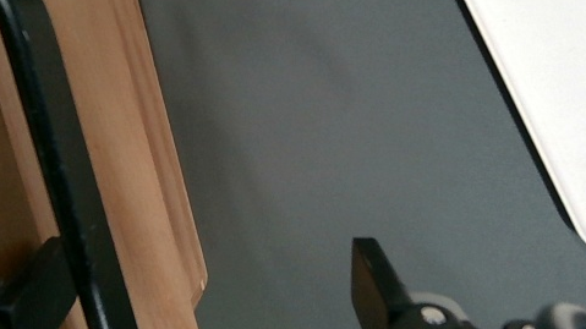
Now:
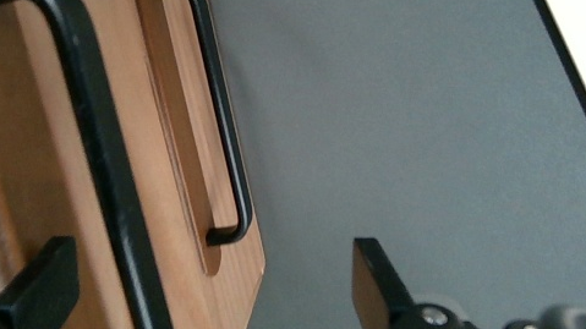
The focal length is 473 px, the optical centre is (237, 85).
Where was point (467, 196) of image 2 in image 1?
[403, 218]
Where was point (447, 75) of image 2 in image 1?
[378, 94]
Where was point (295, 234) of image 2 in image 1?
[232, 254]
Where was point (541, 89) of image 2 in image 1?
[473, 109]
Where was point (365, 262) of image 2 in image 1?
on the gripper
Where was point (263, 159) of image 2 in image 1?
[199, 177]
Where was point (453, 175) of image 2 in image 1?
[387, 196]
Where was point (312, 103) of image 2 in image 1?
[245, 121]
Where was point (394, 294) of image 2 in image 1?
on the gripper
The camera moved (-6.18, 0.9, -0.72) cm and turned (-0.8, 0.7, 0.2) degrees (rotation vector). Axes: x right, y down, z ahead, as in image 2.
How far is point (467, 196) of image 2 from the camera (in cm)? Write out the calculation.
Match in image 1: (403, 218)
Lens distortion: small
With the camera's turn undone = (403, 218) rotated by (0.8, -0.7, -0.2) degrees = (396, 210)
Disparity in x = 396 − 467 = -71 px
Pixels from centre = 396 − 237 = 159 px
Depth = (focal length × move right − pixels from centre × move ahead) / disparity = (473 × (-6.18) − 159 × (-0.72)) / (-71) = (-2923.14 − (-114.48)) / (-71) = -2808.66 / (-71) = 39.6 cm
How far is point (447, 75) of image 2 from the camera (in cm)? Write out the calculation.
Match in image 1: (378, 94)
Lens distortion: small
With the camera's turn undone = (378, 94) rotated by (0.8, -0.7, -0.2) degrees = (372, 87)
Disparity in x = 372 − 447 = -75 px
Pixels from centre = 372 − 237 = 135 px
Depth = (focal length × move right − pixels from centre × move ahead) / disparity = (473 × (-6.18) − 135 × (-0.72)) / (-75) = (-2923.14 − (-97.2)) / (-75) = -2825.94 / (-75) = 37.7 cm
